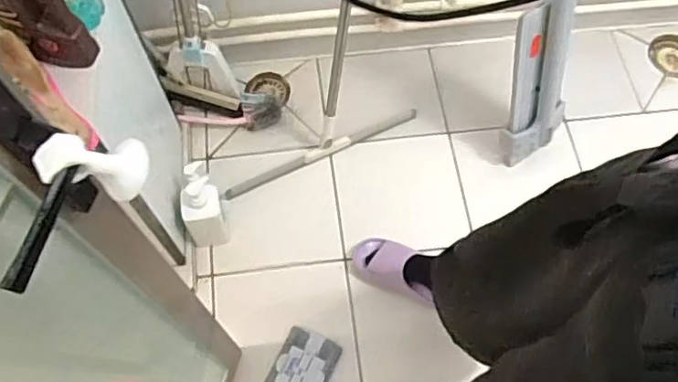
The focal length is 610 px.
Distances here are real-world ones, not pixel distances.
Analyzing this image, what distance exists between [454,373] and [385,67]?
78.3 cm

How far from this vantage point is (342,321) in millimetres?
1361

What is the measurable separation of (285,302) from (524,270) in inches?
28.31

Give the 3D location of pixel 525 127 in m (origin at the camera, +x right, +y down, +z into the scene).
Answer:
(0.436, -0.148, 1.412)

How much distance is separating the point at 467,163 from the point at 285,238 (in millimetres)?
494

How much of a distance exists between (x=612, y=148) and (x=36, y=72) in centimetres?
135.6

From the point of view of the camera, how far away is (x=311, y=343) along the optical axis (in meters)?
1.313

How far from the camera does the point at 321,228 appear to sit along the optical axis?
1.445 metres

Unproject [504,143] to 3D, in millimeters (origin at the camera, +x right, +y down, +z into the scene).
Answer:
(424, -120, 1549)

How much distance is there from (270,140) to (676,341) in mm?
1250

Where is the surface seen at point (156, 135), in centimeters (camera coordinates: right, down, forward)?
(-41.4, -12.5, 137.3)

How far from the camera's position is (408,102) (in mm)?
1557

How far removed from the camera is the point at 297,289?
1394 mm

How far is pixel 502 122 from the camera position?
1.570 m

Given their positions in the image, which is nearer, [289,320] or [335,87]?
[289,320]

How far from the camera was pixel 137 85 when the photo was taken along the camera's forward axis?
1320 mm

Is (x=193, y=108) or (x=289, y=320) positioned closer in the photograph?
(x=289, y=320)

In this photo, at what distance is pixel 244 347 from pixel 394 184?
0.526 metres

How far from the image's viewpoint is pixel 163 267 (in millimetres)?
1358

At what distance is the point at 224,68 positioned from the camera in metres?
1.486
